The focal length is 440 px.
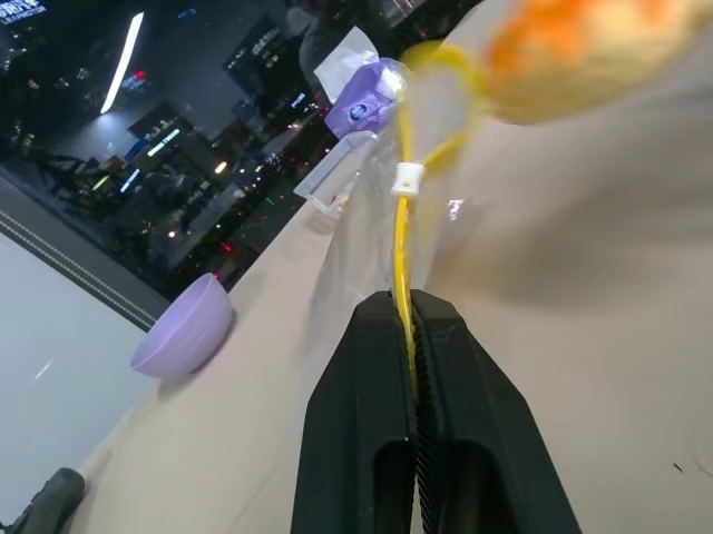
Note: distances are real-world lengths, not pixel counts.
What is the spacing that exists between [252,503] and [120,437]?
379 millimetres

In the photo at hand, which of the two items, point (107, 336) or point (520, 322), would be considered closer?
point (520, 322)

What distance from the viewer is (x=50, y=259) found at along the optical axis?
24.31 inches

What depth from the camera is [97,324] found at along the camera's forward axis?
2.247 ft

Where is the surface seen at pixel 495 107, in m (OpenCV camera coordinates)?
(0.046, -0.055, 0.151)

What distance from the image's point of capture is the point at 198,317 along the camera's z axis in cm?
45.8

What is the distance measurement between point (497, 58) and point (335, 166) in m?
0.477

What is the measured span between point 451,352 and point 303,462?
0.028 metres

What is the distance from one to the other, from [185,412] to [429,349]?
1.393ft

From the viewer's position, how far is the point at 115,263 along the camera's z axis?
0.674m

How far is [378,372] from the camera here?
68 mm

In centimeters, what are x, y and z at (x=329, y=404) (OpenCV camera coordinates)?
(-0.4, 2.0, 6.6)

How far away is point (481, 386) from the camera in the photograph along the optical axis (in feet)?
0.219

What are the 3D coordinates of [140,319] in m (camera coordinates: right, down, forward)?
(-0.347, 0.078, 0.708)

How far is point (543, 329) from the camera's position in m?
0.187

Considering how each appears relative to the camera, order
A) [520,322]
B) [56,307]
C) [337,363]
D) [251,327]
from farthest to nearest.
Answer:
[56,307] > [251,327] > [520,322] > [337,363]

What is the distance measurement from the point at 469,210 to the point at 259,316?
0.864ft

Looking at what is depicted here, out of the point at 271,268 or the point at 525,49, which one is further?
the point at 271,268

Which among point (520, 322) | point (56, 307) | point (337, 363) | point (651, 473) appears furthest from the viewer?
point (56, 307)

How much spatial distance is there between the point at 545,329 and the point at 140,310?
0.666m

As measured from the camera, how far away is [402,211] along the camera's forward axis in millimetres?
100

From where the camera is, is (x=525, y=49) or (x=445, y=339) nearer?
(x=445, y=339)

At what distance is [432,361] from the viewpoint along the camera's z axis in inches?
2.78
